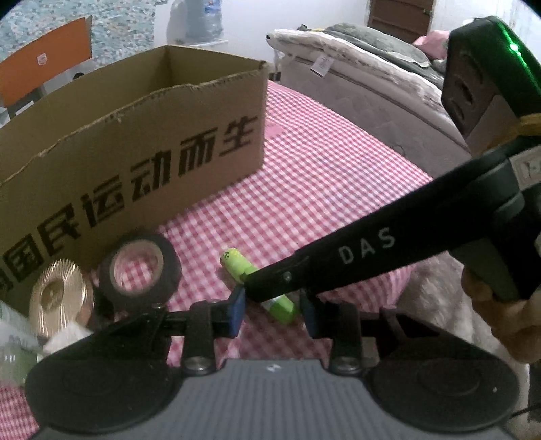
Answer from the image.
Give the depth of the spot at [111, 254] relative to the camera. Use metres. Depth: 0.170 m.
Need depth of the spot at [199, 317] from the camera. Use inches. Somewhere near 3.4 in.
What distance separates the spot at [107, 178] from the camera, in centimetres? About 14.0 cm from the camera.
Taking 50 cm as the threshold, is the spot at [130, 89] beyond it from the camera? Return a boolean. False
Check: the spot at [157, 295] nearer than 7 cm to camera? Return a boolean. False
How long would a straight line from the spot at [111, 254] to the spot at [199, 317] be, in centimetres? It's about 13.2 cm.
